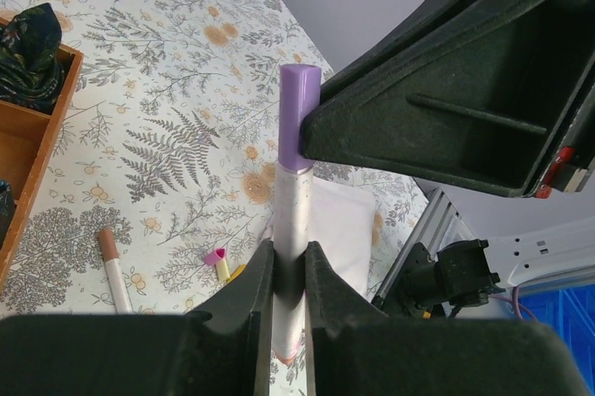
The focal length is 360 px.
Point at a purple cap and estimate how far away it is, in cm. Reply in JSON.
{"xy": [300, 76], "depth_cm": 9.9}
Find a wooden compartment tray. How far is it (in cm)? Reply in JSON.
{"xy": [1, 135], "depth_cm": 31.7}
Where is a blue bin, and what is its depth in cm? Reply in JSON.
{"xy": [575, 309], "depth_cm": 78.1}
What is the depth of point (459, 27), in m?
0.103
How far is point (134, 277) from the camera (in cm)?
34.2
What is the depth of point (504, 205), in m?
0.760
